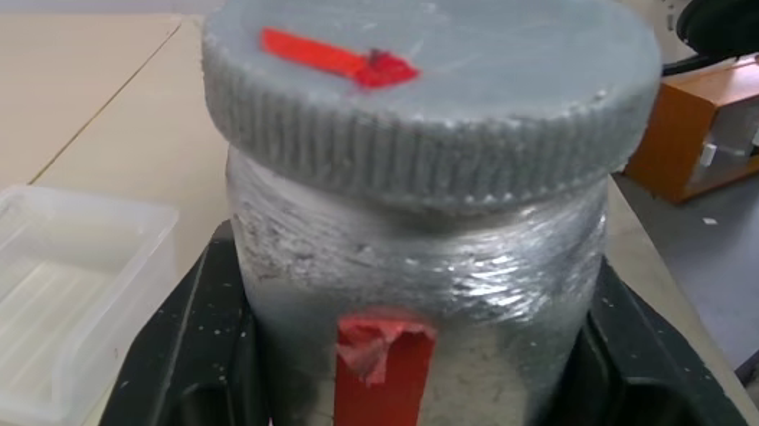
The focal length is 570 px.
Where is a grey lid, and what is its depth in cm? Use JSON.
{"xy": [422, 140], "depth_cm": 5.0}
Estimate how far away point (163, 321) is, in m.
0.07
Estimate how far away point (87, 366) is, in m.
0.21
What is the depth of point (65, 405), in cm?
20.3
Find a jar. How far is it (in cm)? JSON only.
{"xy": [444, 251], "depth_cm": 5.4}
